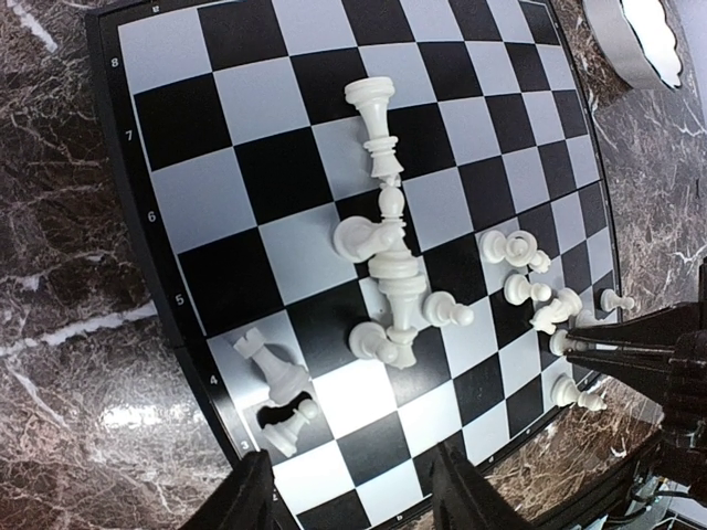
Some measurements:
Of the small cream pawn near (440, 308) and the board near (234, 133), which is nearer to your fingertips? small cream pawn
